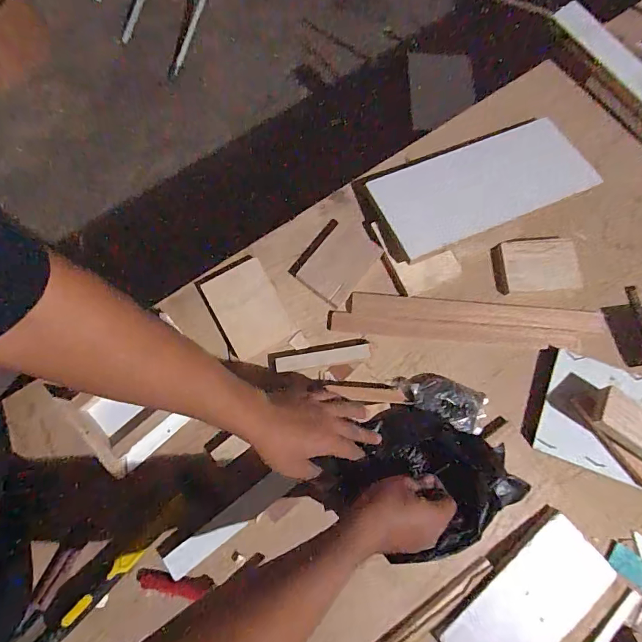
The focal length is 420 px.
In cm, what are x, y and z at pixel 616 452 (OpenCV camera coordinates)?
(37.5, 16.6, 53.1)

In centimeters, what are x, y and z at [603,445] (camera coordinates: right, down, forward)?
(36.6, 16.1, 54.2)

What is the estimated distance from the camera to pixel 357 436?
0.531m

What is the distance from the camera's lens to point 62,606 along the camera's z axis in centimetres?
49.8

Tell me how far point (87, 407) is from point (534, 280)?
2.111 ft

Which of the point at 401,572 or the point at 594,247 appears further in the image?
the point at 594,247

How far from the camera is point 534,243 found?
2.017 feet

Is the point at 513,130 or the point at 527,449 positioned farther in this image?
the point at 513,130

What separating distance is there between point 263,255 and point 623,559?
62.5 cm

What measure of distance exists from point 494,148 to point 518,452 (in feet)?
1.472

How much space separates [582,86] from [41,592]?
1.021m

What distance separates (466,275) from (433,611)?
442mm

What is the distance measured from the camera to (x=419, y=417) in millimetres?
556

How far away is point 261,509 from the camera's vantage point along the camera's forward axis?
53.9cm

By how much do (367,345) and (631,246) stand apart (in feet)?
1.409

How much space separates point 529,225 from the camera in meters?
0.615

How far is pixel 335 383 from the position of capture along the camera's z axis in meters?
0.589

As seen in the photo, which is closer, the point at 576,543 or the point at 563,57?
the point at 576,543

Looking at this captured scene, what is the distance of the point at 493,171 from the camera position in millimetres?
629

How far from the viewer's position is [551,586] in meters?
0.516

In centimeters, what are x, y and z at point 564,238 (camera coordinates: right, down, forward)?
(35.8, -12.1, 61.7)
